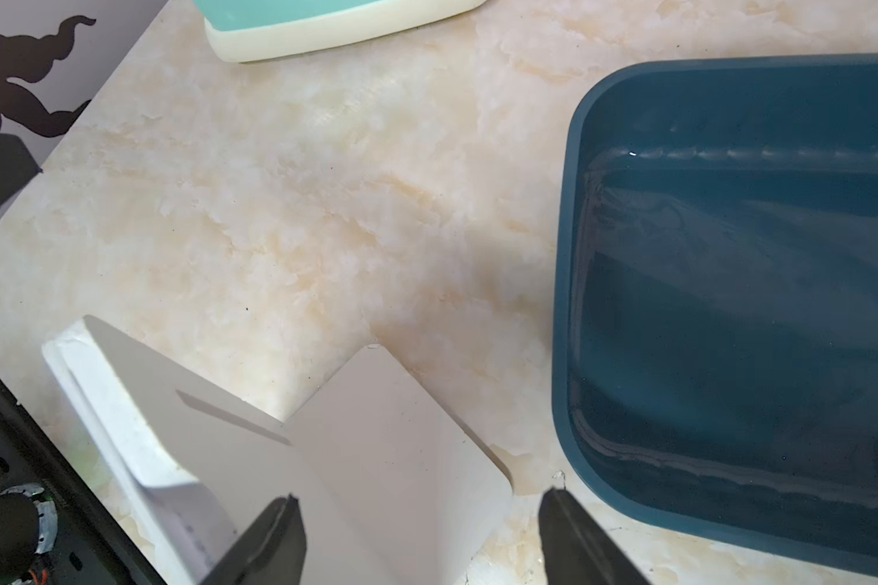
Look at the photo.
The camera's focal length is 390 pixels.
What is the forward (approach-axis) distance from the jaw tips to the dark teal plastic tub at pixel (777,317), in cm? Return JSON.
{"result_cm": 16.7}
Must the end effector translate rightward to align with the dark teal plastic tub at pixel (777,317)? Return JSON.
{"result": true}
